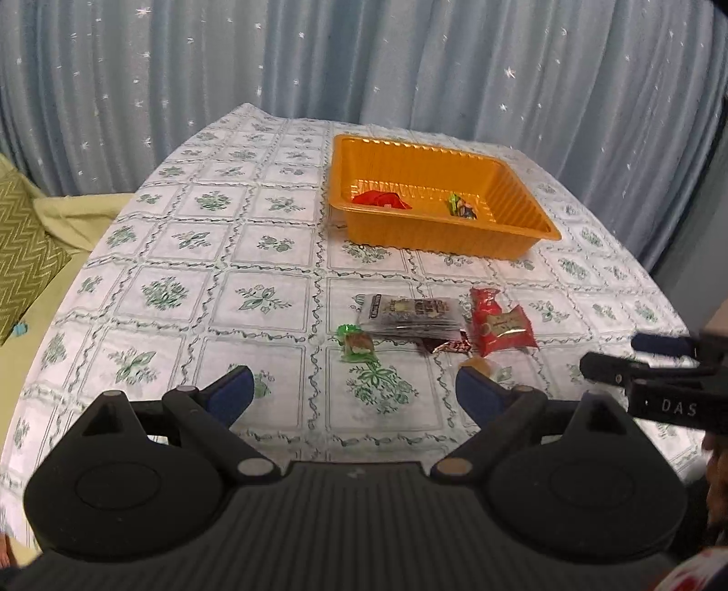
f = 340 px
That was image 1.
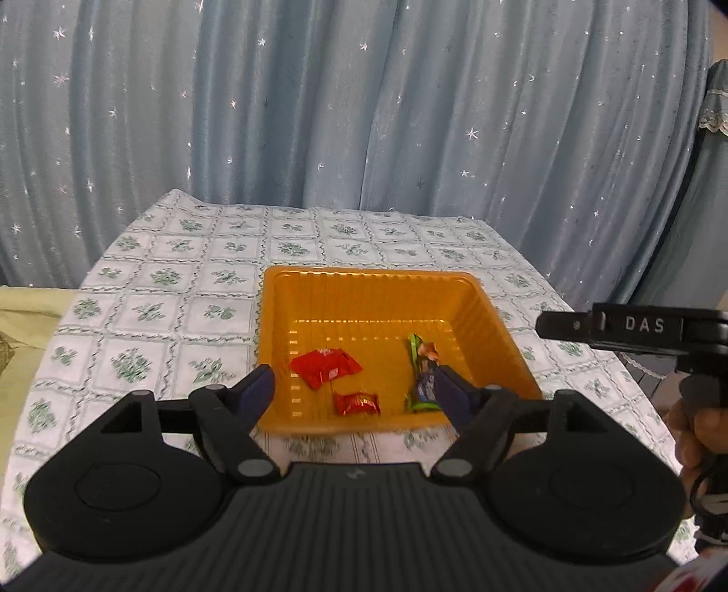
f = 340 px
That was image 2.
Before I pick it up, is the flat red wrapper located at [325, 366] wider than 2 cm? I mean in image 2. yep
